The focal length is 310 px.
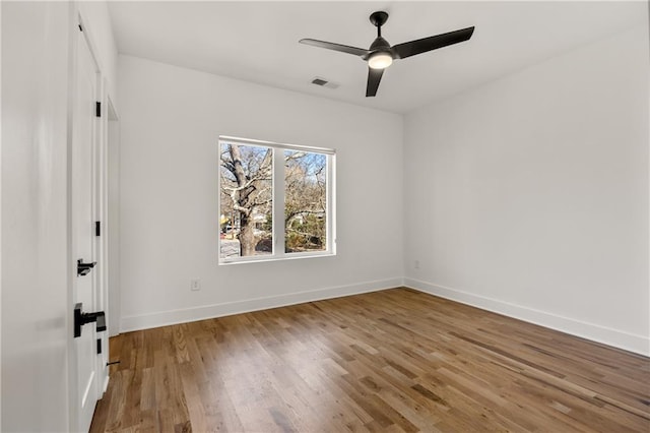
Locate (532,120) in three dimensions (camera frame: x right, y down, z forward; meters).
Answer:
(2.23, -1.03, 3.35)

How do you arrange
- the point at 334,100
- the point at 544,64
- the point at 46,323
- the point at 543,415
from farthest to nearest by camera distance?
the point at 334,100 > the point at 544,64 > the point at 543,415 > the point at 46,323

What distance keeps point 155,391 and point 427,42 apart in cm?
307

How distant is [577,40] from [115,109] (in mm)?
4185

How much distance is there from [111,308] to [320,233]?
2518 mm

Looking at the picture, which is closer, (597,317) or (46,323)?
(46,323)

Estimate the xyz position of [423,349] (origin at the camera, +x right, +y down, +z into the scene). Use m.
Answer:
(0.84, 1.14, 2.69)

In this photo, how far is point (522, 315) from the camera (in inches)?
135

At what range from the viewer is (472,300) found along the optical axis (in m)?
3.93

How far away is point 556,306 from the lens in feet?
10.4

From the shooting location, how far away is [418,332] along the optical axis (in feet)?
10.00

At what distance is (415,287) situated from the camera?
4.76 metres

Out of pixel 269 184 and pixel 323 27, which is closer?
pixel 323 27

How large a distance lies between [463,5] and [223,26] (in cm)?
193

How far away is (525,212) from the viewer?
3426mm

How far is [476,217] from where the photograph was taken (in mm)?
3938

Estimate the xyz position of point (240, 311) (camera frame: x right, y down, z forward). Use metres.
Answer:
(-0.99, 1.11, 3.64)

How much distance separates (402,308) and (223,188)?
2599 millimetres

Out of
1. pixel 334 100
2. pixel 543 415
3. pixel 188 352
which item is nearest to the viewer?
pixel 543 415

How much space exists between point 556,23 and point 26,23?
11.3 ft

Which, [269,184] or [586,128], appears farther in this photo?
[269,184]

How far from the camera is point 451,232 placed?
4262 mm

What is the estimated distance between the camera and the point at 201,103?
137 inches
